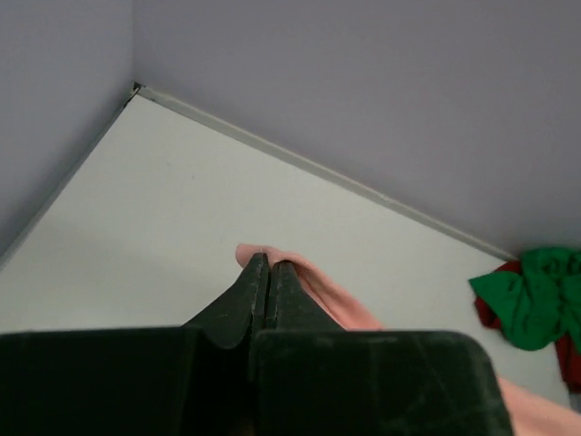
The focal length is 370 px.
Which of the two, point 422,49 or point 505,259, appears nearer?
point 422,49

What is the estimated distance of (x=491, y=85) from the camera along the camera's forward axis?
61.6 cm

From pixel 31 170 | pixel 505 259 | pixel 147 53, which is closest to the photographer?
pixel 31 170

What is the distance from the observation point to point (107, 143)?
0.70m

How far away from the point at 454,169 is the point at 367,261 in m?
0.27

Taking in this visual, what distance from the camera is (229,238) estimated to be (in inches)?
27.11

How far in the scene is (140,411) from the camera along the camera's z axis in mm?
30

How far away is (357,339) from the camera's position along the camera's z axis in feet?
0.11

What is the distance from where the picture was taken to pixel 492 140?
700mm

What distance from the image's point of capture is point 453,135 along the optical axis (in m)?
0.71

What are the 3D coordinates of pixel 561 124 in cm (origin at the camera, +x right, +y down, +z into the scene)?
(46.8, -16.1, 64.0)

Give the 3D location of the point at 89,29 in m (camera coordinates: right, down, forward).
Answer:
(-0.312, -0.293, 0.576)

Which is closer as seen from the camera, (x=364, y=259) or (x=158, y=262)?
(x=158, y=262)

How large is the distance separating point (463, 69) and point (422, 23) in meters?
0.10

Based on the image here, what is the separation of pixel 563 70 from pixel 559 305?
57.1cm

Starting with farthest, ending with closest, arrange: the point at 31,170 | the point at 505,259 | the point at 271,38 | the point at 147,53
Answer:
the point at 505,259 > the point at 147,53 > the point at 271,38 > the point at 31,170

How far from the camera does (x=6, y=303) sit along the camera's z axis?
0.52m

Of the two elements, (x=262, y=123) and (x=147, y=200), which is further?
(x=262, y=123)

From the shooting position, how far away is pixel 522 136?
0.68m

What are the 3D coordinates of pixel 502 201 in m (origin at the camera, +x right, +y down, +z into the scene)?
(0.465, -0.036, 0.815)

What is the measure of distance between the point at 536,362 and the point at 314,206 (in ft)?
1.95

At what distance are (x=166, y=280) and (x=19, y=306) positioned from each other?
203mm

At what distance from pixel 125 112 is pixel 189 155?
0.15 meters
